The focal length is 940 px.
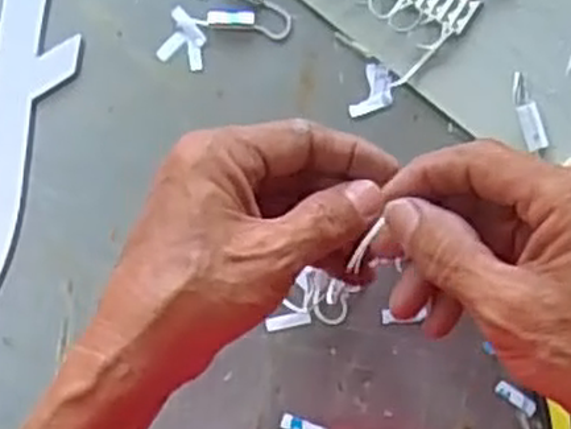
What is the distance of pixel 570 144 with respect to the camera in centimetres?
52.7

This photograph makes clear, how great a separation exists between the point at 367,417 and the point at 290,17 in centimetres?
23.1

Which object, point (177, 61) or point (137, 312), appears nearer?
point (137, 312)

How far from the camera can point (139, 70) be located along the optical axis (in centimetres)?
54.9

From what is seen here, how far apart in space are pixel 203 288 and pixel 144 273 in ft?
0.077

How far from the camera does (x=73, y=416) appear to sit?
1.125 ft

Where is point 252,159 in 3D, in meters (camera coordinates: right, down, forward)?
(-0.013, -0.021, 0.377)

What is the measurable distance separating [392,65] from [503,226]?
19.4 centimetres

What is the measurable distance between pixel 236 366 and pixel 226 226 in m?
0.189

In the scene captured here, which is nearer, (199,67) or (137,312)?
(137,312)

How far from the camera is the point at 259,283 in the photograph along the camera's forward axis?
1.161ft

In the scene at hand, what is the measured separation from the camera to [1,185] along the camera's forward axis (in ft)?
1.769

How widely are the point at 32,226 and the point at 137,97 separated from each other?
9.4 cm

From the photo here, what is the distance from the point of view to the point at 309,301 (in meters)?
0.526

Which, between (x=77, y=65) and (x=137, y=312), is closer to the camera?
(x=137, y=312)

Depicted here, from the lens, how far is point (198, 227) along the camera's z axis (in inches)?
14.05

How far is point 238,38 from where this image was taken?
54.9 centimetres

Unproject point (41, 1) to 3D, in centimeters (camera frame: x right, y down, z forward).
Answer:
(-13.7, -11.9, 55.3)

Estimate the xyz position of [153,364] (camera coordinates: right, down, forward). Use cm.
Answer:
(-4.9, 5.6, 34.8)

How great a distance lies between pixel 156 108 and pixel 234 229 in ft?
0.683

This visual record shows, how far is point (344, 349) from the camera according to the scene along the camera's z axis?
526mm
